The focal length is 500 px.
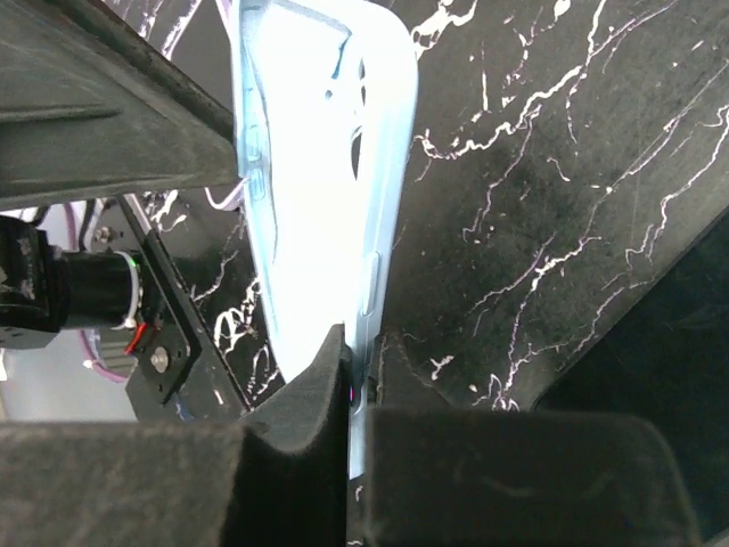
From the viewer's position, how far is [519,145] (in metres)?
0.209

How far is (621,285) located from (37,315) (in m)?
0.356

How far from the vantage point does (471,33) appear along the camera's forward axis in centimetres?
22.6

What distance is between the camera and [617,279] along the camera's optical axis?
18.1cm

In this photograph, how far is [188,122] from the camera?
146 mm

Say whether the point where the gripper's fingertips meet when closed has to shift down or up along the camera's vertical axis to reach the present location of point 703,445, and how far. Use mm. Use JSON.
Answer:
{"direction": "down", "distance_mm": 39}

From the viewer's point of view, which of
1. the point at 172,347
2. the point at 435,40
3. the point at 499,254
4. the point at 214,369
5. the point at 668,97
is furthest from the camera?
the point at 172,347

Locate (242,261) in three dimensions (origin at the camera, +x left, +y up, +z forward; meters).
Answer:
(0.082, 0.008, 0.336)

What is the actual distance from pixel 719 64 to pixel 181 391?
0.382 meters

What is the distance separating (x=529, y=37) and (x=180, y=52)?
294 mm

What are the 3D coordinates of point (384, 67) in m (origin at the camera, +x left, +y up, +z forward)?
(-0.004, 0.040, 0.095)

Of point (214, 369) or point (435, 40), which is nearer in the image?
point (435, 40)

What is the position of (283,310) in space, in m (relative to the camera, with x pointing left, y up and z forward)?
(0.031, -0.014, 0.189)

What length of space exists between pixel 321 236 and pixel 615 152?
0.117 meters

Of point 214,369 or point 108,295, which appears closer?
point 214,369

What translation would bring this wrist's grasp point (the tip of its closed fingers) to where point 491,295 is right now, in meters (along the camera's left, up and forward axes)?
(-0.056, 0.009, 0.066)

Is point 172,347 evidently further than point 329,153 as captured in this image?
Yes

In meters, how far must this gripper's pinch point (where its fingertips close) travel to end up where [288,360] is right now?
0.056

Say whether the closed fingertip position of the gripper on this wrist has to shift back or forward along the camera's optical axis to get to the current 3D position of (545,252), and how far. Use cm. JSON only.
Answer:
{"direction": "forward", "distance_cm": 5.1}

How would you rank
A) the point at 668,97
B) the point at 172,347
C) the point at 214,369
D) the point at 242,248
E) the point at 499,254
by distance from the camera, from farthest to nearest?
the point at 172,347 > the point at 214,369 > the point at 242,248 > the point at 499,254 > the point at 668,97

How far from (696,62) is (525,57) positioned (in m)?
0.066

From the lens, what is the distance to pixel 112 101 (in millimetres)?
140

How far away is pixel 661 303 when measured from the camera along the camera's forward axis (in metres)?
0.170

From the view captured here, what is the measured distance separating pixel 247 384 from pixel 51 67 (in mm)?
232

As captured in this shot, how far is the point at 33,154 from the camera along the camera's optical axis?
0.144m

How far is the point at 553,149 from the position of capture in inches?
7.84

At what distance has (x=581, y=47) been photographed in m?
0.193
